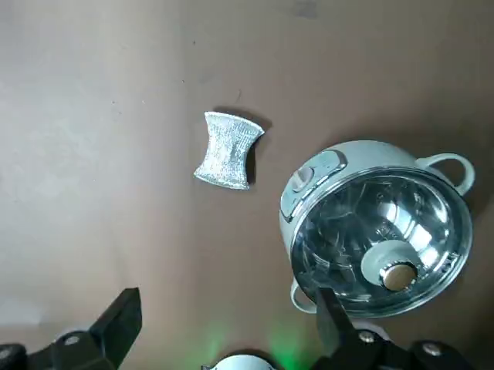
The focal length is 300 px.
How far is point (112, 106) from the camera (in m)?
0.464
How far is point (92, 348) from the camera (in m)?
0.095
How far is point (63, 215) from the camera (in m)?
0.538
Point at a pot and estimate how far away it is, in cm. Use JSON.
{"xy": [376, 225], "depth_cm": 48.9}
